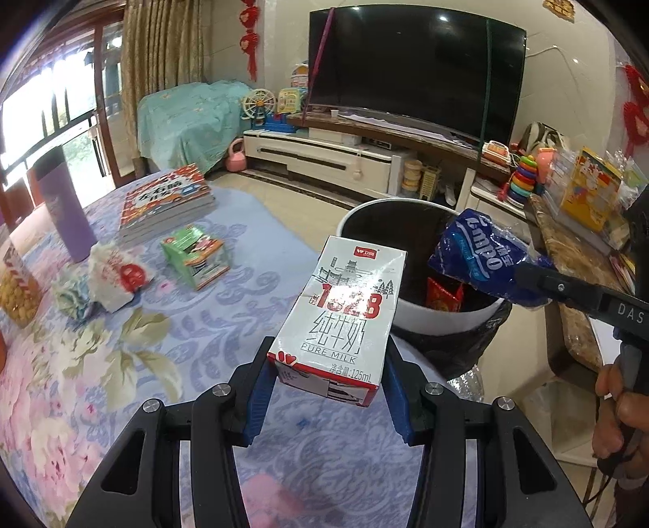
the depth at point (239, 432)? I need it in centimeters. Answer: Approx. 6.0 centimeters
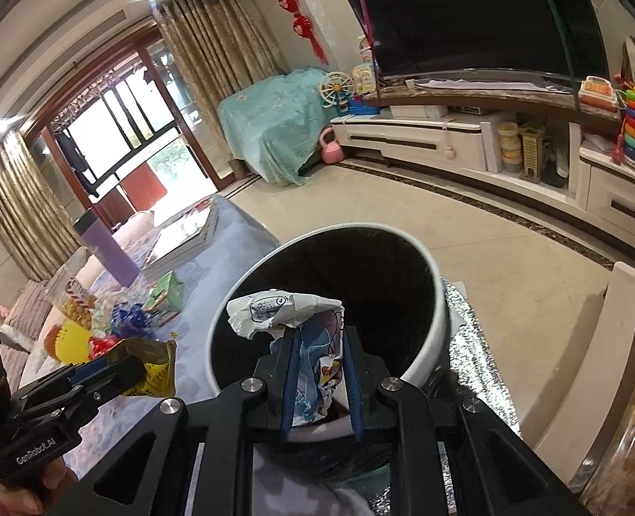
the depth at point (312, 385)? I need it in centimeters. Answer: Approx. 11.2 centimeters
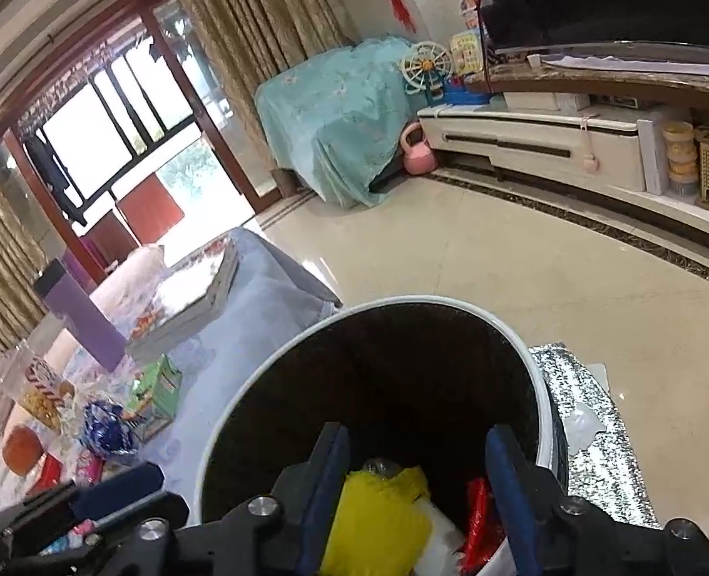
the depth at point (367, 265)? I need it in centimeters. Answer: Approx. 135.8 centimeters
